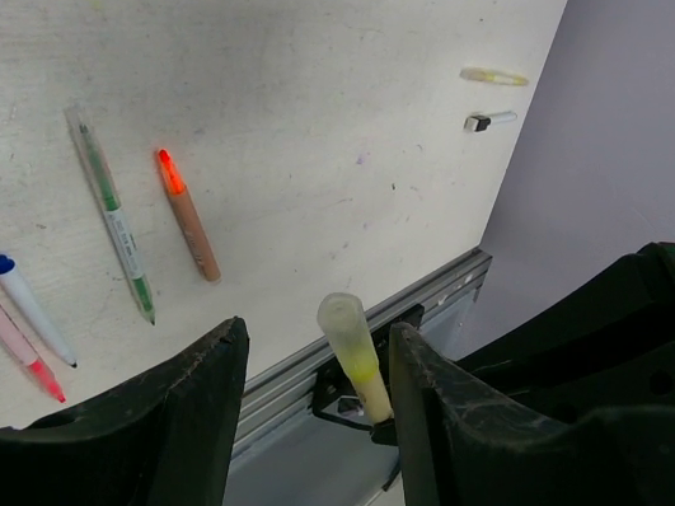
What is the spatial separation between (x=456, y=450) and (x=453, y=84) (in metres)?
0.456

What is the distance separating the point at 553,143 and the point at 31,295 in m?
0.640

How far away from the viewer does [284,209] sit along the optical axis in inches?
14.62

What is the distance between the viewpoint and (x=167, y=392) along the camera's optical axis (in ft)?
0.292

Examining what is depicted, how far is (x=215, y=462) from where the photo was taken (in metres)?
0.111

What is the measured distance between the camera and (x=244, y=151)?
0.316m

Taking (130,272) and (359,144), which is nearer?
(130,272)

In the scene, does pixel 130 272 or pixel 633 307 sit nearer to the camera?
pixel 633 307

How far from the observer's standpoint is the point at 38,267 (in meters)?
0.247

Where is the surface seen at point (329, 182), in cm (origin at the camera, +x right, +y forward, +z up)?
(-0.6, 39.9, 5.6)

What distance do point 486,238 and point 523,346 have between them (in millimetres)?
628

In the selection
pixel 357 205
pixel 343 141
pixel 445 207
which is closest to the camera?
pixel 343 141

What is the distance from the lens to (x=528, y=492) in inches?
1.91

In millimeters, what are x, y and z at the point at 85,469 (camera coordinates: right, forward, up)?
(-29, 55, -25)

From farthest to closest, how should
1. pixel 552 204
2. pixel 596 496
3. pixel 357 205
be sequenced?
pixel 552 204, pixel 357 205, pixel 596 496

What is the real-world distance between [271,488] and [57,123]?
513mm

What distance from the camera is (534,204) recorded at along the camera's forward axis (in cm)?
71.9

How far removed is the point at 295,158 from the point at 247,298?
114mm

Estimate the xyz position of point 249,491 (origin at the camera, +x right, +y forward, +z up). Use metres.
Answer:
(-0.100, 0.554, -0.271)

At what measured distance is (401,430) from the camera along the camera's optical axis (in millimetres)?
119

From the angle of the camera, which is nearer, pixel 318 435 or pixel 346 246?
pixel 346 246

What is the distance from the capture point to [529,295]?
0.772 m

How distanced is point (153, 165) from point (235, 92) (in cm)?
6.4
